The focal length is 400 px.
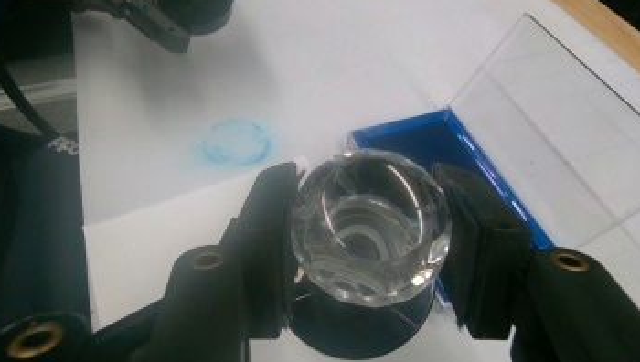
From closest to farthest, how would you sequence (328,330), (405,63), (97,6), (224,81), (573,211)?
(328,330) → (97,6) → (573,211) → (224,81) → (405,63)

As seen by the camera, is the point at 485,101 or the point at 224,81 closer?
the point at 485,101

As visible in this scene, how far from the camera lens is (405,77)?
1.144 feet

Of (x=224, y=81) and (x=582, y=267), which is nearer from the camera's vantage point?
(x=582, y=267)

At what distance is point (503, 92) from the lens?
279 mm

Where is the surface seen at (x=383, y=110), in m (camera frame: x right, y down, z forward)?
(0.052, -0.057, 0.323)

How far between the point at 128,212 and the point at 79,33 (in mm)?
201

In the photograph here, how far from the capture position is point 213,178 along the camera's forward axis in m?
0.274

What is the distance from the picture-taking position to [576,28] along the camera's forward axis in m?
0.418

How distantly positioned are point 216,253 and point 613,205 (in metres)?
0.247

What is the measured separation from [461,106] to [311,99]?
0.126 meters

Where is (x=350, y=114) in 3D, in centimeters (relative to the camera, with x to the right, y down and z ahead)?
(2.4, -5.3, 31.8)

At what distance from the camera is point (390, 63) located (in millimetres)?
359

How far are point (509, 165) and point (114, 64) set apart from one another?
12.89 inches

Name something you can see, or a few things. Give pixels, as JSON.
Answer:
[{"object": "clear faceted knob", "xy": [370, 212]}]

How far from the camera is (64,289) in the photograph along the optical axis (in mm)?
236

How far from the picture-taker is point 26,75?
1.184 metres

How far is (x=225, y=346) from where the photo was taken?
5.4cm
